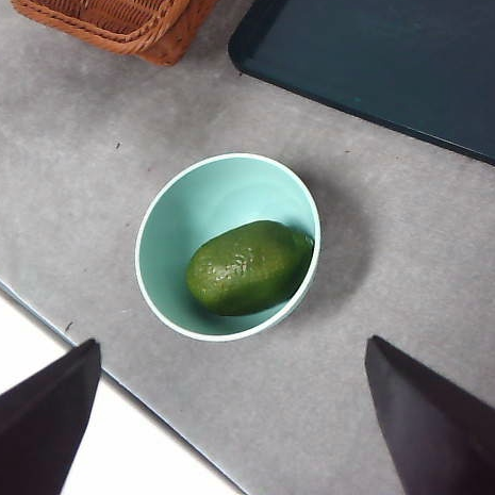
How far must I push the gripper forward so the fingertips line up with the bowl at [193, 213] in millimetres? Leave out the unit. 218
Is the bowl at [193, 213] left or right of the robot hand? left
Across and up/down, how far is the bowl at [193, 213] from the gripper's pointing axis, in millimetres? 29 left, 34 down
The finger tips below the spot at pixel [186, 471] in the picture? no
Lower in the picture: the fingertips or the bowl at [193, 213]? the fingertips
